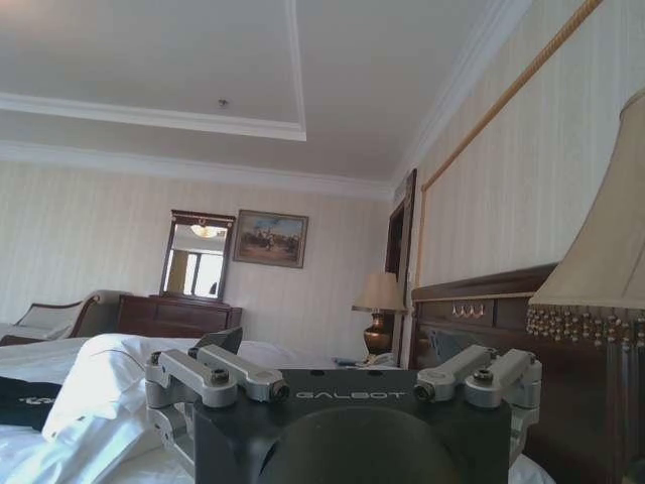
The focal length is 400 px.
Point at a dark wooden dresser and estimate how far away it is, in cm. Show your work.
Location: (164, 317)
Edges: (118, 314), (240, 320)
Span in pixels = sqrt((240 - 118)^2 + (320 - 314)^2) = 122 px
Physical span ≈ 117.7 cm
Distance = focal length * physical span / span in pixels = 400 * 117.7 / 122 = 385.9 cm
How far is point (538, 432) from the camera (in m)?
1.06
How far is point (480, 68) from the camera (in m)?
2.03
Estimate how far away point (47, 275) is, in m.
4.35
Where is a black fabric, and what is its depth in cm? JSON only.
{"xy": [25, 402], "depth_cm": 115.1}
